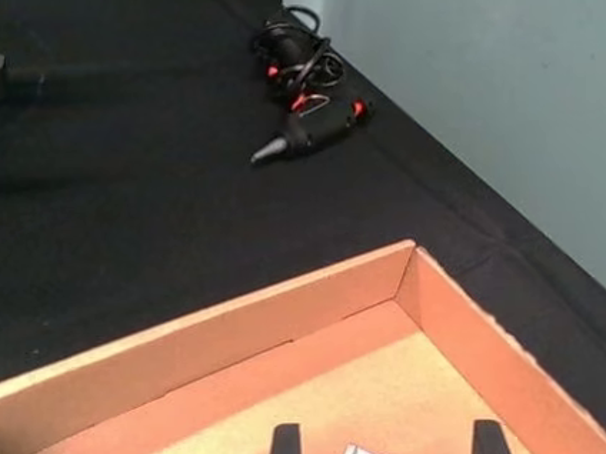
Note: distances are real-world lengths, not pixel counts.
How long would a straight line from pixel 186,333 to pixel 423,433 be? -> 4.5 inches
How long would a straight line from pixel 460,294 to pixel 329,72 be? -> 8.1 inches
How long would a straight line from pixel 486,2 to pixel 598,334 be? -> 20.6 inches
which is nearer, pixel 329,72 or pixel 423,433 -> Pixel 423,433
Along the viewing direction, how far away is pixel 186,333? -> 8.7 inches
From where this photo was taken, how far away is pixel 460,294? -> 10.3 inches
